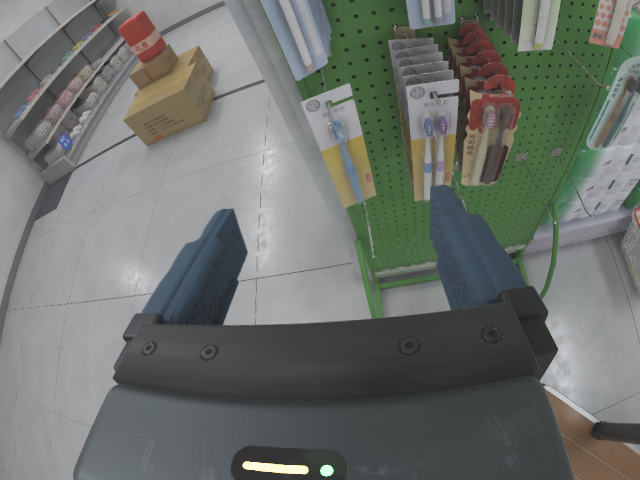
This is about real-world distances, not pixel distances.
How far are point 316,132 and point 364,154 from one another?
0.296ft

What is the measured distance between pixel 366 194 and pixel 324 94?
220mm

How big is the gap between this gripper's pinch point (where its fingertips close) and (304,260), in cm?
121.6

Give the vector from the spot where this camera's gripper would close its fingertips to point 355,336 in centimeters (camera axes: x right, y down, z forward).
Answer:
(0.1, 2.9, -9.0)

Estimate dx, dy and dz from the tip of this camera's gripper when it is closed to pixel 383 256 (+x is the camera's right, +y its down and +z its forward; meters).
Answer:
(0.197, 0.062, 0.841)

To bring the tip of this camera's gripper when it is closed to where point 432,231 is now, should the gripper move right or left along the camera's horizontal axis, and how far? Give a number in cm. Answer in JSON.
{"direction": "right", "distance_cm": 4.7}

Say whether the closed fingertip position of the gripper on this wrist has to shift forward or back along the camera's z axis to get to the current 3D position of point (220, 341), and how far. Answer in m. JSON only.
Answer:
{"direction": "back", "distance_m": 0.086}

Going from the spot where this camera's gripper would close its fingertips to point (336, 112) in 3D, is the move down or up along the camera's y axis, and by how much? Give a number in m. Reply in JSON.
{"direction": "up", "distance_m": 0.143}

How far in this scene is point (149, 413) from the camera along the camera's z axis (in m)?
0.05

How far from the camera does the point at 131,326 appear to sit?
0.283 feet

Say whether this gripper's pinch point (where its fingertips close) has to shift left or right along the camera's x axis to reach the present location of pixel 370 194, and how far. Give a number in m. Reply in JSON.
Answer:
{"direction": "right", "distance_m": 0.079}

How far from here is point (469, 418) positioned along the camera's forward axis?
0.04m

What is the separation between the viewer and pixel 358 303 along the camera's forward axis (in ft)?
3.96

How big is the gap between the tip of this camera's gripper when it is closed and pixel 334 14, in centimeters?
35.0

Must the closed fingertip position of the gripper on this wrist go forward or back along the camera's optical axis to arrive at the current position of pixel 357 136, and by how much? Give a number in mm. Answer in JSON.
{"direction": "forward", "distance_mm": 246}

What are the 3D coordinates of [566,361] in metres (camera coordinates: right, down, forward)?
(0.906, 0.447, 0.849)

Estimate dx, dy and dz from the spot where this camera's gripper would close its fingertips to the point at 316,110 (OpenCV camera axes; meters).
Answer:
(-0.010, -0.141, 0.192)

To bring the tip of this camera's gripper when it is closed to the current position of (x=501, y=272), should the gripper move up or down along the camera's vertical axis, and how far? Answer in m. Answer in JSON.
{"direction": "down", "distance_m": 0.019}

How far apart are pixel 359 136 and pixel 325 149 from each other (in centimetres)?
4.9

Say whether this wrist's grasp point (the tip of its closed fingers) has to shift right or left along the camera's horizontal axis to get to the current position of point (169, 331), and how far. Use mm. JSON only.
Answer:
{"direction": "left", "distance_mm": 44}
